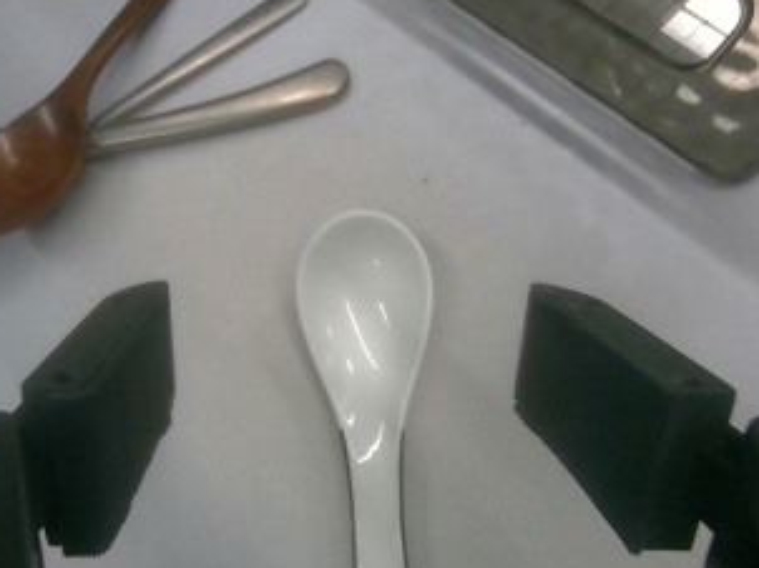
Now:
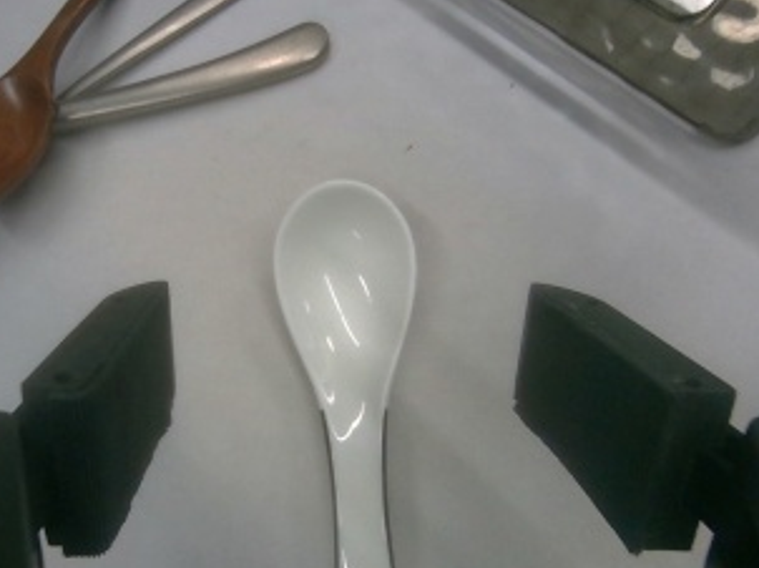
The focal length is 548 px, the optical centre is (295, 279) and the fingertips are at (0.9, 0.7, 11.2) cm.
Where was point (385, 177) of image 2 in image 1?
[403, 207]
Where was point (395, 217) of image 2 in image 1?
[413, 246]
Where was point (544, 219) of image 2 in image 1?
[553, 251]
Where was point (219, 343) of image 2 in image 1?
[241, 363]
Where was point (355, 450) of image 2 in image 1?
[374, 471]
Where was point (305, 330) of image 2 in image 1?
[326, 353]
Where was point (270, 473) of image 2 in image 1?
[289, 492]
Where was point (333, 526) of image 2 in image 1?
[351, 545]
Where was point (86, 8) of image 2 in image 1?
[119, 41]
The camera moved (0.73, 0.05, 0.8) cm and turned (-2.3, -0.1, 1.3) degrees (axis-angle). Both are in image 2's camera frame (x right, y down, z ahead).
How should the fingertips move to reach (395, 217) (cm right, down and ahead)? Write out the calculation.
Match in image 1: (413, 246)
Lens distortion: small
Corrected for the turn = (413, 246) rotated by (2.3, 0.1, -1.3) degrees = (413, 221)
Disparity in x = 413 - 395 = 18 px
Pixels from centre = 413 - 295 = 118 px
Depth = (focal length * move right - pixels from centre * move ahead) / disparity = (548 * 0.73 - 118 * 0.8) / 18 = (400.04 - 94.4) / 18 = 305.64 / 18 = 17.0 cm
Right of the camera = (x - centre x) * depth / focal length = (395 - 295) * 17.0 / 548 = 3.1 cm
Down from the camera = (y - centre y) * depth / focal length = (217 - 279) * 17.0 / 548 = -1.9 cm
From the fingertips = (right, down, depth) - fingertips = (3.1, -1.9, 17.0) - (0.9, 0.7, 11.2) = (2.2, -2.6, 5.8) cm
Between the fingers? no
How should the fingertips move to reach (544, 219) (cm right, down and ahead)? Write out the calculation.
Match in image 1: (553, 251)
Lens distortion: small, but the point shifts too little to triangulate reliably
Estimated depth: about 17.8 cm
Right of the camera = (x - centre x) * depth / focal length = (544 - 295) * 17.8 / 548 = 8.1 cm
Down from the camera = (y - centre y) * depth / focal length = (219 - 279) * 17.8 / 548 = -1.9 cm
From the fingertips = (right, down, depth) - fingertips = (8.1, -1.9, 17.8) - (0.9, 0.7, 11.2) = (7.2, -2.6, 6.6) cm
Between the fingers? no
